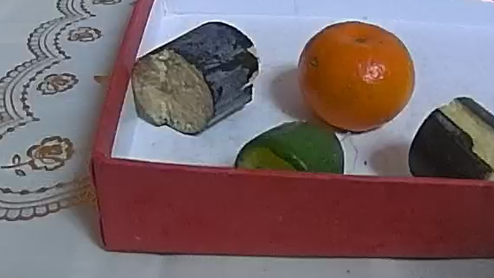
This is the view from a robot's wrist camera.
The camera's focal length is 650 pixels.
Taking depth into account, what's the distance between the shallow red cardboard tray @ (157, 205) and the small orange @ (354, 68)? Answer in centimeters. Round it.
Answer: 9
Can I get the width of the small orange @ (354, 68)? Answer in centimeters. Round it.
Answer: 4
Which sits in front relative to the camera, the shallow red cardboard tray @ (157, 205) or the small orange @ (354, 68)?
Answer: shallow red cardboard tray
